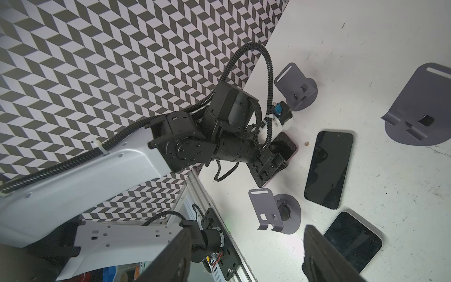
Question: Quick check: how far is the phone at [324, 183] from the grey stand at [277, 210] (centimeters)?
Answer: Straight line: 11.5 centimeters.

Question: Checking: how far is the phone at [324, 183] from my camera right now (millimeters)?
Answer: The depth is 328 millimeters.

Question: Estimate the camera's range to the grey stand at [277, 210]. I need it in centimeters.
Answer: About 30.7 centimeters from the camera.

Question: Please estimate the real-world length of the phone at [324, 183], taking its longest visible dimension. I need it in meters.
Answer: It's 0.148 meters long.

